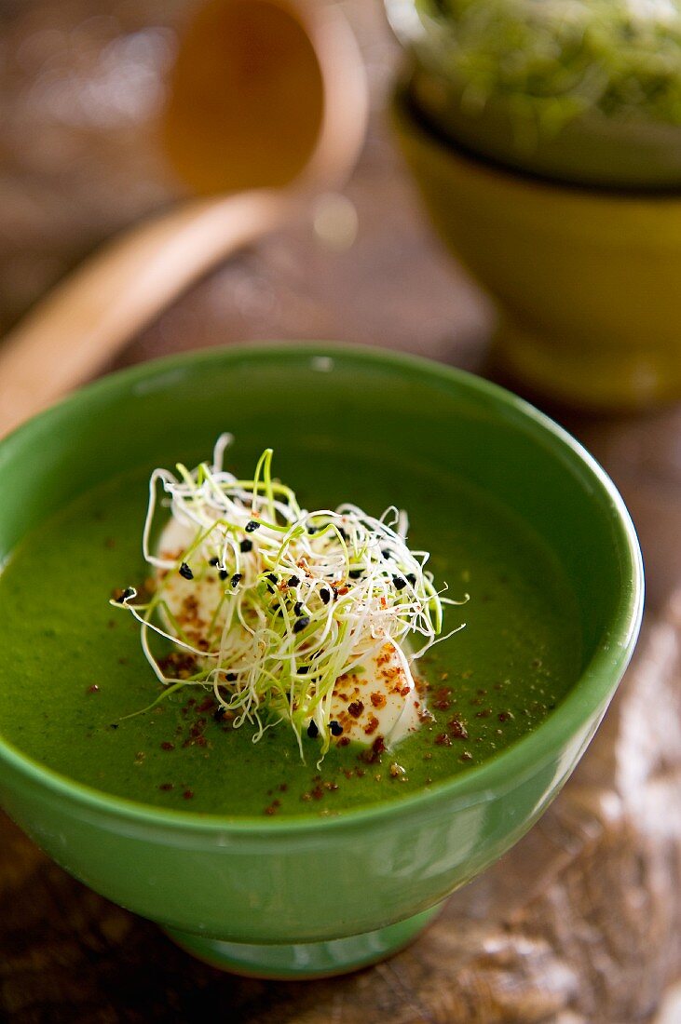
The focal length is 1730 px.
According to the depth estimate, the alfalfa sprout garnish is 0.32 m from the camera.
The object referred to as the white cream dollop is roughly 0.06 m long.
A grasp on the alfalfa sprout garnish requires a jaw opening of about 0.06 m.
